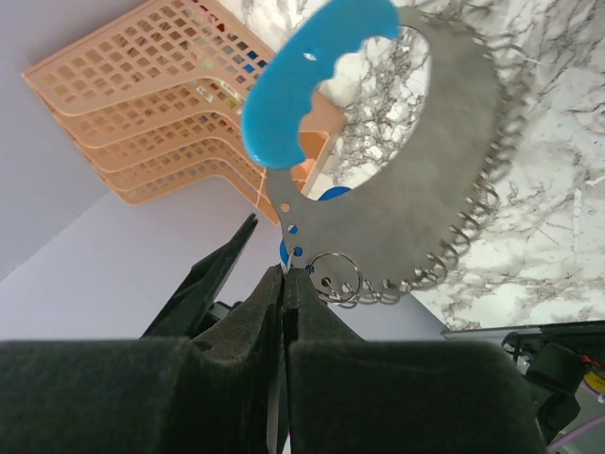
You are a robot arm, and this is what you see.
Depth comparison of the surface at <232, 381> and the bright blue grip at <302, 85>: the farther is the bright blue grip at <302, 85>.
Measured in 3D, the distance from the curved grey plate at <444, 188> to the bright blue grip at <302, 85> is 8.4 cm.
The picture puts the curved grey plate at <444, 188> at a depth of 18.1 cm.
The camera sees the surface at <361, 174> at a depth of 60.6 cm.
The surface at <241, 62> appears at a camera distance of 52.7 cm.
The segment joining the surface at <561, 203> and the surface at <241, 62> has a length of 43.9 cm.
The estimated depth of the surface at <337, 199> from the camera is 17.3 cm.
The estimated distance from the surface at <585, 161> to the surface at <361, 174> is 31.6 cm.
